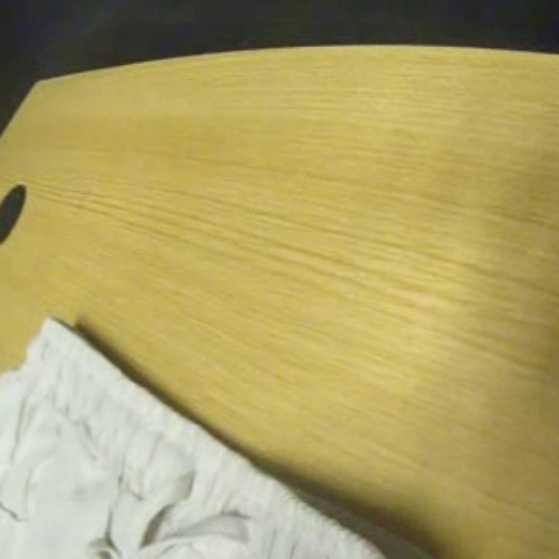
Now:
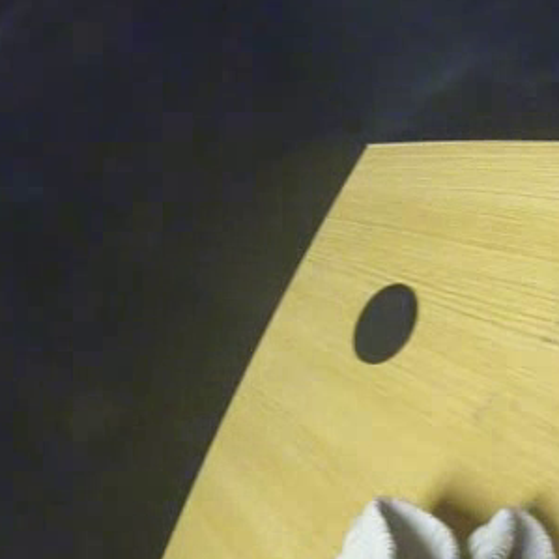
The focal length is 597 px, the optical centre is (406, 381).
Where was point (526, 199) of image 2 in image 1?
[110, 111]
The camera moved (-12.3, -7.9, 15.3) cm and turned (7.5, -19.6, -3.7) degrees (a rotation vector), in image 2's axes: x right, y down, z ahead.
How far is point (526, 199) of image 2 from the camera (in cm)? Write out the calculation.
Same point in image 1: (110, 111)
Lens distortion: too large to triangulate
Depth ≈ 27.1 cm
